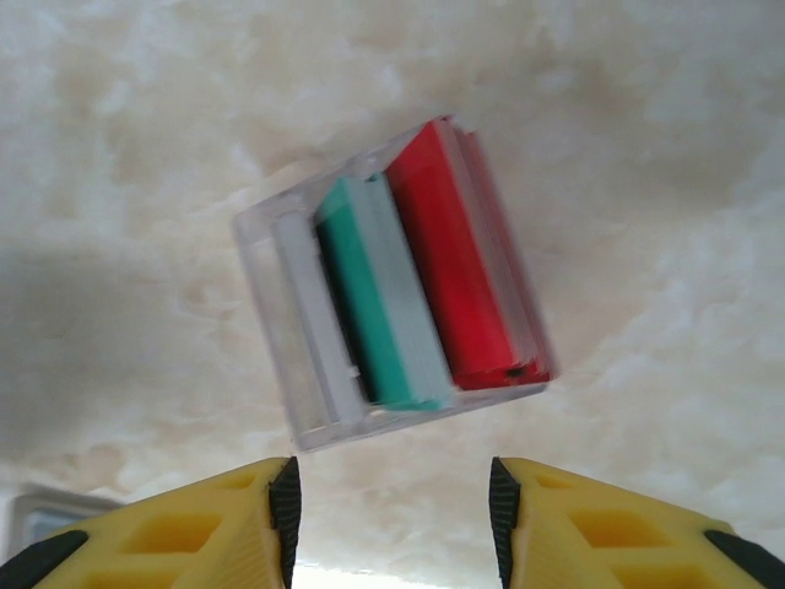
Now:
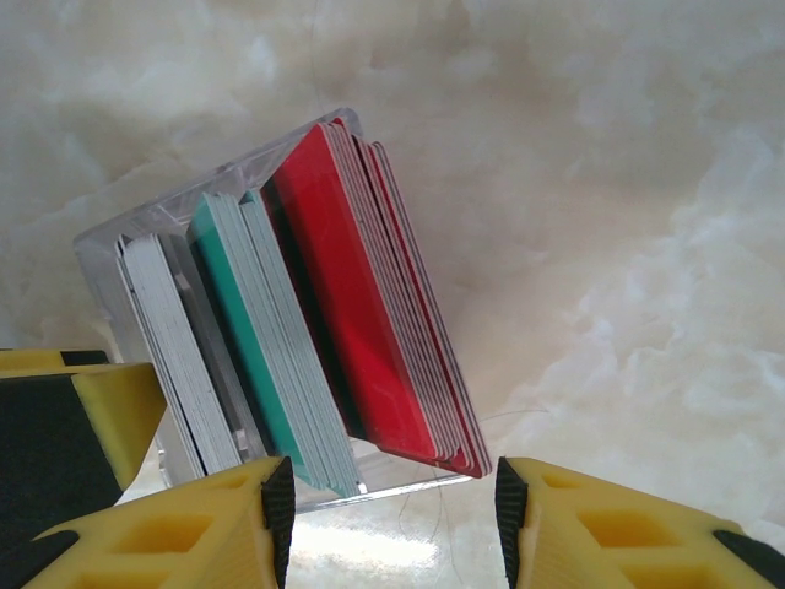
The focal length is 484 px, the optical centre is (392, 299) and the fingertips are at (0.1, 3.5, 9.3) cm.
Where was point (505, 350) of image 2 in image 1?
[592, 306]
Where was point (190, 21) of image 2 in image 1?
[335, 56]
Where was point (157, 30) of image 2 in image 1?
[310, 64]
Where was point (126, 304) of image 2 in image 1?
[270, 270]
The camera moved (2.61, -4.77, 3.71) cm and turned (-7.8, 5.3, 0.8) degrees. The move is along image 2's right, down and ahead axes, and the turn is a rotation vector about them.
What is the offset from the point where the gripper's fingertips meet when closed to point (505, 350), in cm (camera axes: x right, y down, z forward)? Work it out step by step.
Same point in image 1: (592, 306)
Lens distortion: small
With the camera's turn undone = (592, 306) rotated by (7.8, -5.3, -0.8) degrees = (542, 238)
Shift in y = 238 - 350 = -112 px
Pixels from centre = 238 - 299 = -61 px
Depth = (focal length * move down - pixels from centre * move ahead) / shift = (484 * (-4.77) - (-61) * 3.71) / (-112) = (-2308.68 - (-226.31)) / (-112) = -2082.37 / (-112) = 18.6 cm
Right of the camera = (x - centre x) * depth / focal length = (505 - 392) * 18.6 / 484 = 4.3 cm
Down from the camera = (y - centre y) * depth / focal length = (350 - 299) * 18.6 / 484 = 2.0 cm
Offset = (right, down, depth) - fingertips = (4.3, 2.0, 18.6) - (0.1, 3.5, 9.3) = (4.2, -1.5, 9.3) cm
Between the fingers? no
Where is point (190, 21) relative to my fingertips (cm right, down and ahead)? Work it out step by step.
Same point in image 1: (335, 56)
Lens distortion: small
With the camera's turn undone = (335, 56) rotated by (7.8, -5.3, -0.8) degrees = (278, -37)
Shift in x = 278 - 190 = 88 px
Pixels from centre = 278 - 392 = -114 px
Depth = (focal length * move right - pixels from centre * move ahead) / shift = (484 * 2.61 - (-114) * 3.71) / 88 = (1263.24 - (-422.94)) / 88 = 1686.18 / 88 = 19.2 cm
Right of the camera ~ -8.1 cm
Down from the camera ~ -11.2 cm
Offset = (right, down, depth) - fingertips = (-8.1, -11.2, 19.2) - (0.1, 3.5, 9.3) = (-8.2, -14.7, 9.9) cm
Between the fingers? no
